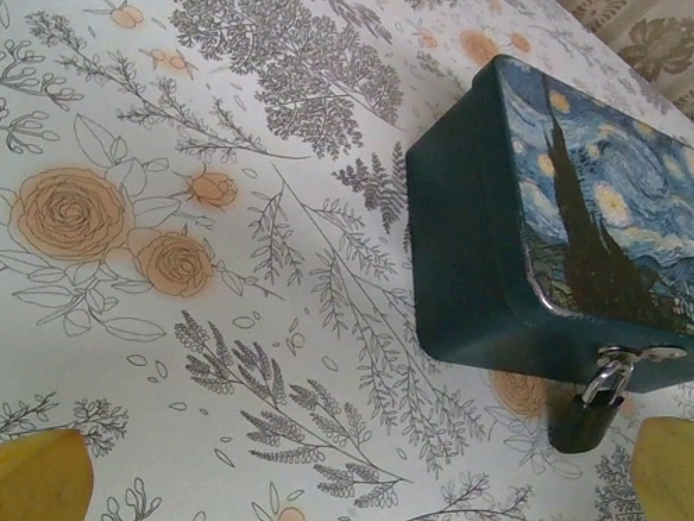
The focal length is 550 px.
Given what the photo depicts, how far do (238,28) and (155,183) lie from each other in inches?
4.29

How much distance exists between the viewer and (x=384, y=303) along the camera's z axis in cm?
25.3

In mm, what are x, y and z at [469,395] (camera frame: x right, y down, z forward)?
(58, 63, 255)

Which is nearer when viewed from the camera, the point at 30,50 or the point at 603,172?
the point at 30,50

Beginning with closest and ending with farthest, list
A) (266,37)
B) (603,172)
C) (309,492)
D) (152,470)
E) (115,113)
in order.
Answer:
(152,470) → (309,492) → (115,113) → (603,172) → (266,37)

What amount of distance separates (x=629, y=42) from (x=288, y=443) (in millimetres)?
509

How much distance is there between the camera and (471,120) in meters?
0.249

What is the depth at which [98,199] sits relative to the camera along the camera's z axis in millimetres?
207

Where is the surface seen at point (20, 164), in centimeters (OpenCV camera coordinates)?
(-12.0, -3.5, 19.8)

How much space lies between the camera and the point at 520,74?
24.9 cm

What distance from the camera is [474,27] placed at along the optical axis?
399 mm

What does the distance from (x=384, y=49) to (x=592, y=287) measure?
0.201m

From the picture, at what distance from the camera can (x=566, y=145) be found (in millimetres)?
244

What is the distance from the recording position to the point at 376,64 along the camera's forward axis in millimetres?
324

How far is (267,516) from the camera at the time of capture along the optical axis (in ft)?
0.625

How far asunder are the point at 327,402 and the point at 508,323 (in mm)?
78

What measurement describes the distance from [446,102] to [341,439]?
0.729 ft

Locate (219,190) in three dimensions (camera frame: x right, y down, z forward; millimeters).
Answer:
(-55, -30, 235)

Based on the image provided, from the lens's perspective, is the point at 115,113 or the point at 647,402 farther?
the point at 647,402

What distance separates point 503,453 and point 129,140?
21.5 cm

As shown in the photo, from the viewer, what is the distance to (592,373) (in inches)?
10.78

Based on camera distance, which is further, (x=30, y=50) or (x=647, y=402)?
(x=647, y=402)

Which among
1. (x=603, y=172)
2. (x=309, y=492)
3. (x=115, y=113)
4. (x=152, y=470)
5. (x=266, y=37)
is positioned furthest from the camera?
(x=266, y=37)
